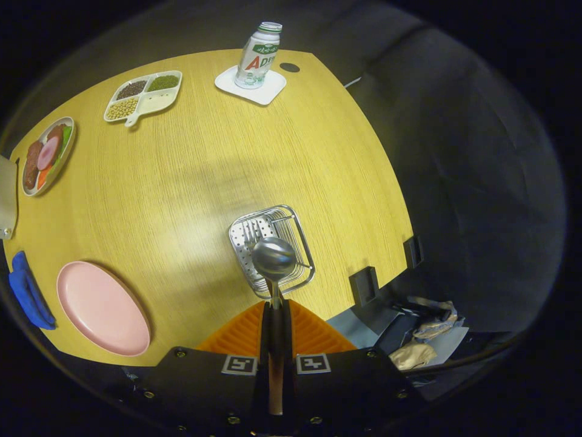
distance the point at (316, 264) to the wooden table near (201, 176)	256 mm.
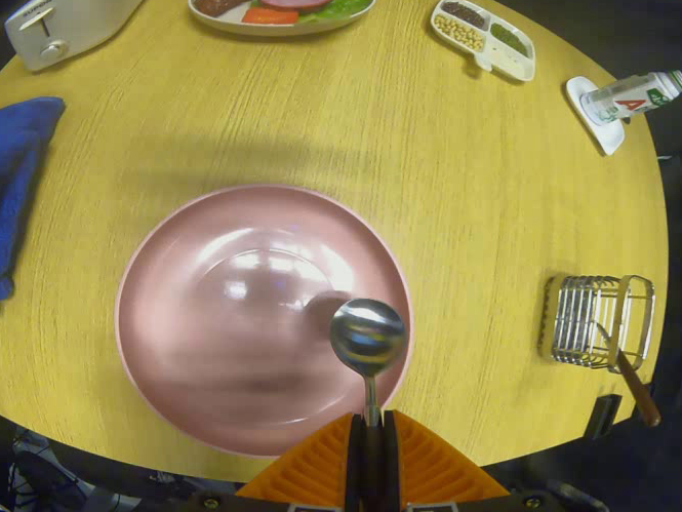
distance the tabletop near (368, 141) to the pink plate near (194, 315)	213 mm.
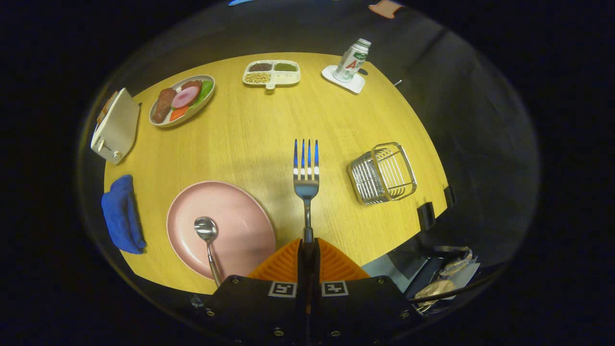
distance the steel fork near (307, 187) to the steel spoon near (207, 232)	206 mm.
